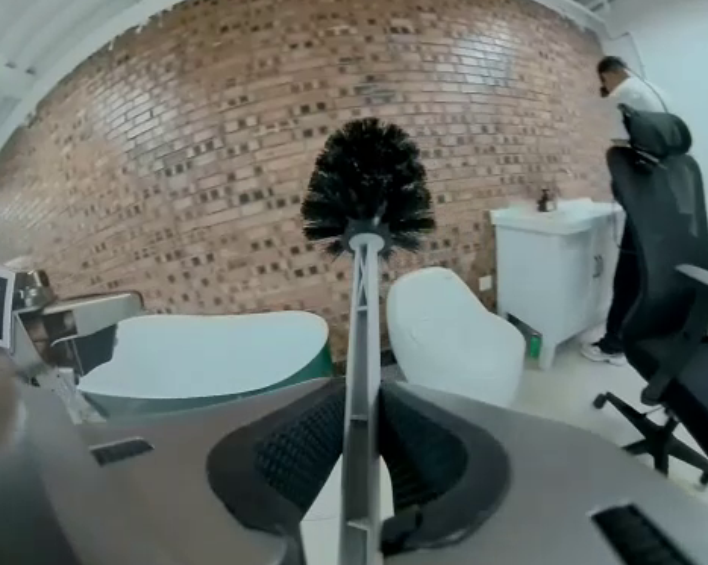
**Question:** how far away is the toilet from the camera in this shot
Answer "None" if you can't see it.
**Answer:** Roughly 90.4 centimeters.

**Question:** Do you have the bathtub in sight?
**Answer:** Yes

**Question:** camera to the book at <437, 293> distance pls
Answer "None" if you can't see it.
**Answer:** None

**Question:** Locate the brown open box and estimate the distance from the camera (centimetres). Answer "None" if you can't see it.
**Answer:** None

